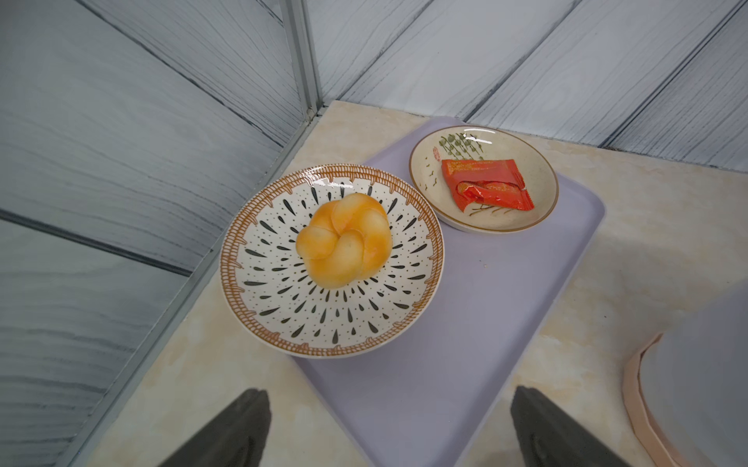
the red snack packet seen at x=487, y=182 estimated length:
3.8 inches
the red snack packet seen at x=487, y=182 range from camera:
12.6 inches
